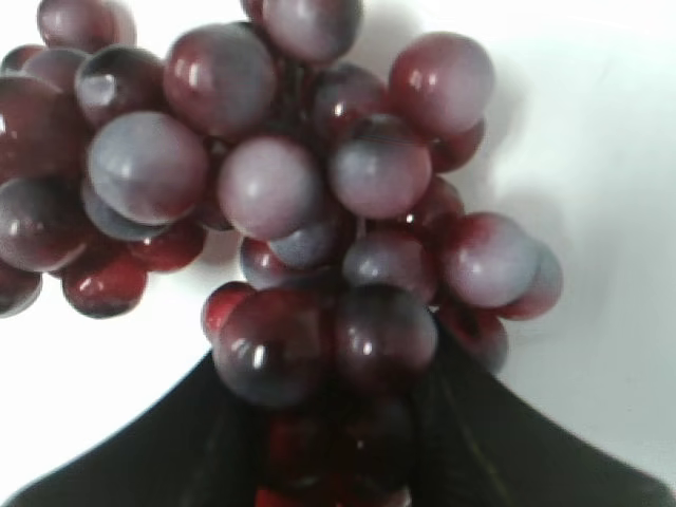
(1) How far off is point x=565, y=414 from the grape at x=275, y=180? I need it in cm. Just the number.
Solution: 10.2
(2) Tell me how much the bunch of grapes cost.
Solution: The photo doesn't show what the grapes cost, so I can't tell.
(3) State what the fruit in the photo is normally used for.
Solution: Grapes are normally eaten as a snack or made into juice or wine, though fake ones serve as decoration.
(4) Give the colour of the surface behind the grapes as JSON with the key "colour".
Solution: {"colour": "white"}
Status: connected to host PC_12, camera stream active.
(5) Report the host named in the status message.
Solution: PC_12
